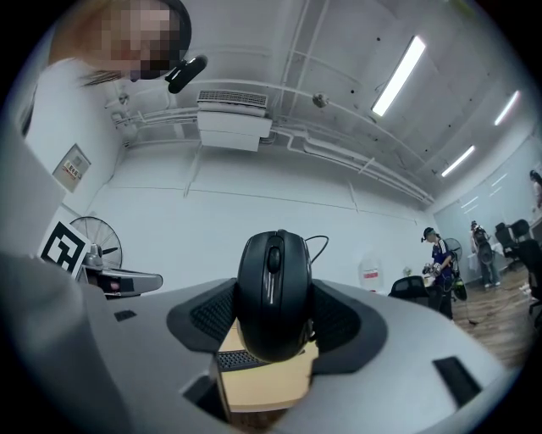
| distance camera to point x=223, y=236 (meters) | 1.32 |
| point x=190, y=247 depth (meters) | 1.19 |
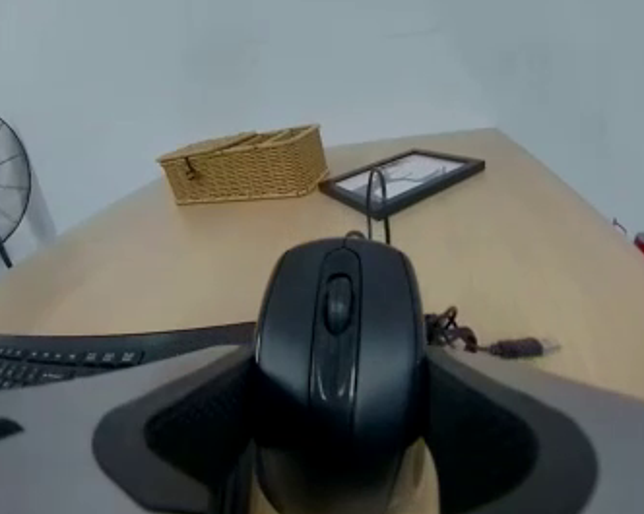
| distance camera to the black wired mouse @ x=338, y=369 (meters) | 0.09 |
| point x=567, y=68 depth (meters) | 0.42 |
